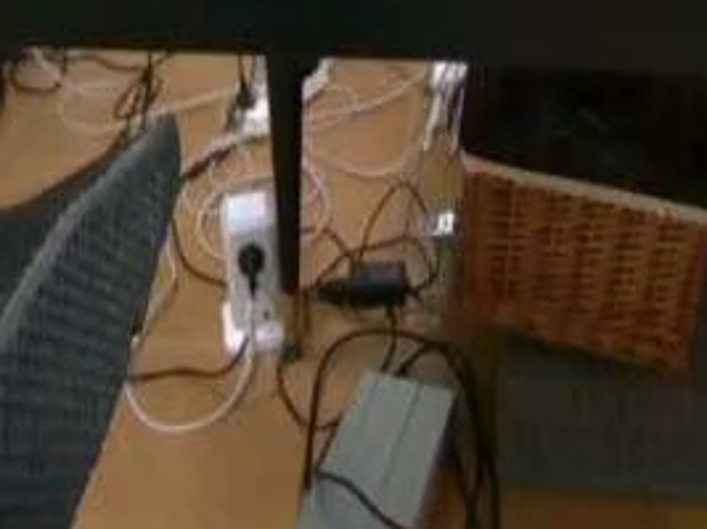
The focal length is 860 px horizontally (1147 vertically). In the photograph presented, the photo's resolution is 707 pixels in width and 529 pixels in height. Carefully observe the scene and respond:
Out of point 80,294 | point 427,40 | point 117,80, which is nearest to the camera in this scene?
point 80,294

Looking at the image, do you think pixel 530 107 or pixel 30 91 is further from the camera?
pixel 30 91

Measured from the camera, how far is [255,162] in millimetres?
1656

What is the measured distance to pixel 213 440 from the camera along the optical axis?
120.9cm

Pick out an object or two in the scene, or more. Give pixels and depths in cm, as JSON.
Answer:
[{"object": "wicker basket", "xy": [583, 263], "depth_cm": 100.5}]

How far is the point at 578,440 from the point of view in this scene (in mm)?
1054

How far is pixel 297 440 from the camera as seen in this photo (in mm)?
1195

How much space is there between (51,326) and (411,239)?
54.55 inches

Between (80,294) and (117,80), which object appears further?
(117,80)

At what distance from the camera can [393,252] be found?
1.442 metres

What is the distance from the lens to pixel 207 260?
1.470m

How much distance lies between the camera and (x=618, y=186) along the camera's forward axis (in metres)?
0.949

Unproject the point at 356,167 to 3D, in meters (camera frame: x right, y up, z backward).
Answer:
(0.009, 0.141, -1.631)

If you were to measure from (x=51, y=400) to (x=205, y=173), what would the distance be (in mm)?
1586

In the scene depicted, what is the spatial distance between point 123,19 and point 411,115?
1553mm

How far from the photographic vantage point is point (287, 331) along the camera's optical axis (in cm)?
129.0

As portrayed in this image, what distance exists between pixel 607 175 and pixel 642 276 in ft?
0.362

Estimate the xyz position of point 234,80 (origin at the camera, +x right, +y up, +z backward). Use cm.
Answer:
(-25.3, 30.4, -187.5)
